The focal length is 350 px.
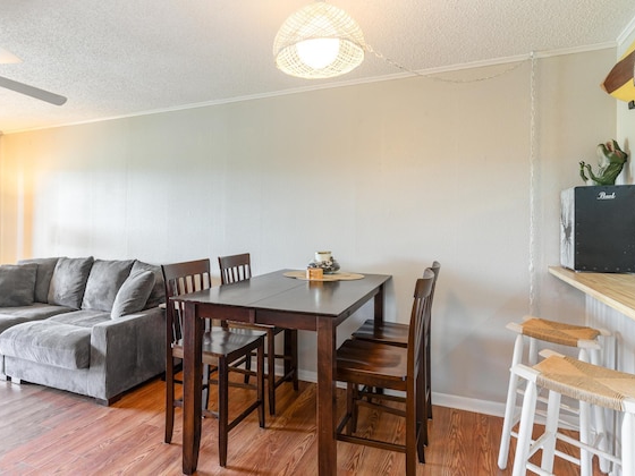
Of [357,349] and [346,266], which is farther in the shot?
[346,266]

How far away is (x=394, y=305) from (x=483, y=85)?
1.64m

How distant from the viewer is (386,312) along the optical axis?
264 centimetres

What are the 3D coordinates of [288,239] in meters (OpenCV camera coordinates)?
(-0.24, 0.01, 2.93)

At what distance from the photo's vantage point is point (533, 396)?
4.30 ft

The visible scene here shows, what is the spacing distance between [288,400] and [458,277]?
1.48 meters

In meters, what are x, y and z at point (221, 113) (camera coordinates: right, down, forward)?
(-0.86, -1.12, 3.18)

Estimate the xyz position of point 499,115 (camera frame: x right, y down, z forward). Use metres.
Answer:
(1.22, -0.82, 2.38)

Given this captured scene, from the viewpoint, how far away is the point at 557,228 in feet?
7.42

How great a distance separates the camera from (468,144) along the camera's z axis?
2.44 meters

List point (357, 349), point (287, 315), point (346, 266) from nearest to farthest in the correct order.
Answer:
1. point (287, 315)
2. point (357, 349)
3. point (346, 266)

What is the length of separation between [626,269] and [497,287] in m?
0.68

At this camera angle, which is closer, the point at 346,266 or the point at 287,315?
the point at 287,315

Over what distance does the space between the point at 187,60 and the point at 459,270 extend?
2.36 metres

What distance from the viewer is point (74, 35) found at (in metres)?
2.09

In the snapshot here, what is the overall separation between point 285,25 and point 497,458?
2.36 m

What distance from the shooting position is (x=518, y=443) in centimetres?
131

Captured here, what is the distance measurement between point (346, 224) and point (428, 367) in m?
1.16

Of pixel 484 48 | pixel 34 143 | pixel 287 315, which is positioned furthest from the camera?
pixel 34 143

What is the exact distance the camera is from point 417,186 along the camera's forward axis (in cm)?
256

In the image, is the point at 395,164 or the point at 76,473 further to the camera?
the point at 395,164

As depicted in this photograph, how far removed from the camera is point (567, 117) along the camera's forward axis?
7.40 ft

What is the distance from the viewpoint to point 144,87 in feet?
9.40
